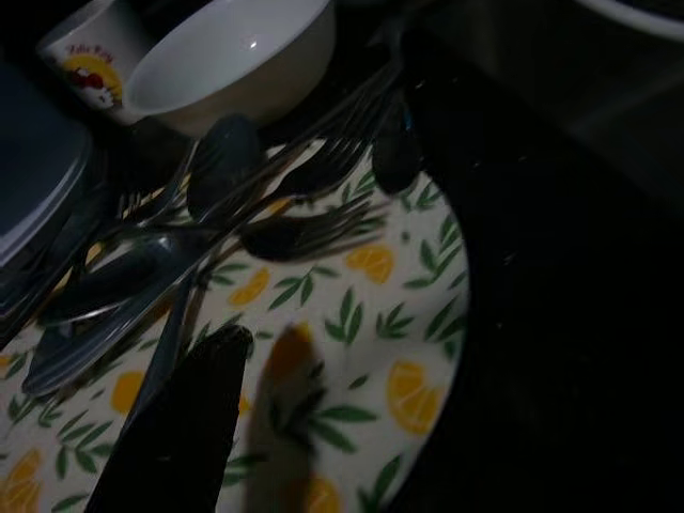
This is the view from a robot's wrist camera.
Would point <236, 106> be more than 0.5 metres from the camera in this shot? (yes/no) no
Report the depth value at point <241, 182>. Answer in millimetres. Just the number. 169
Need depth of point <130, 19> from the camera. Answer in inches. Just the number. 12.9
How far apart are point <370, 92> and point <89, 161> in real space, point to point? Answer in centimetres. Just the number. 24.5
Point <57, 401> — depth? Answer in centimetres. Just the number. 14.4
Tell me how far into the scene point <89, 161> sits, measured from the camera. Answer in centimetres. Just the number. 32.2
